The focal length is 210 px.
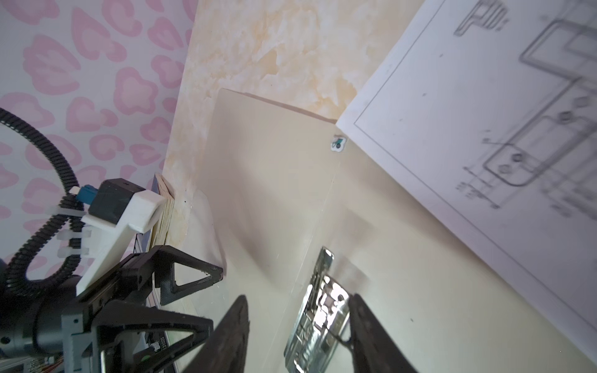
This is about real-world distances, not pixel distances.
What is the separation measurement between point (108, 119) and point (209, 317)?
43.1 centimetres

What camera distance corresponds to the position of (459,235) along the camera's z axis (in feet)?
0.374

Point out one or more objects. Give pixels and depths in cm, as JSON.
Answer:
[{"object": "clip", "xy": [322, 316], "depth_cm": 16.4}, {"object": "drawing sheet", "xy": [484, 129], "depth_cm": 11.1}]

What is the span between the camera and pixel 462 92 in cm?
11.8

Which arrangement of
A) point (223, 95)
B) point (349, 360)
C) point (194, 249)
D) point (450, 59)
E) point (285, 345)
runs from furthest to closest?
point (194, 249)
point (223, 95)
point (285, 345)
point (349, 360)
point (450, 59)

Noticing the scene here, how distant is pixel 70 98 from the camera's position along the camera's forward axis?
389mm

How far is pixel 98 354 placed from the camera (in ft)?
0.460

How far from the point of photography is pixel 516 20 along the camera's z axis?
105mm

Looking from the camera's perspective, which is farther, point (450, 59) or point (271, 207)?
point (271, 207)

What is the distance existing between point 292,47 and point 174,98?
16.08 inches

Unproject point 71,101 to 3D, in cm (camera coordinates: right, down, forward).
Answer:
(-42.4, -15.1, 39.2)

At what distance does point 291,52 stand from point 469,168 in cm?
18.3

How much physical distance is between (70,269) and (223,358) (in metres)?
0.222

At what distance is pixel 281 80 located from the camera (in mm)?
219

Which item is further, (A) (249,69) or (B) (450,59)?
(A) (249,69)

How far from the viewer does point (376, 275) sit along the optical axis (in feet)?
0.467

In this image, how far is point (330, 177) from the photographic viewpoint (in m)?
0.170

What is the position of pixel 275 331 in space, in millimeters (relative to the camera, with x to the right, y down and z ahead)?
(-22, 134, 207)
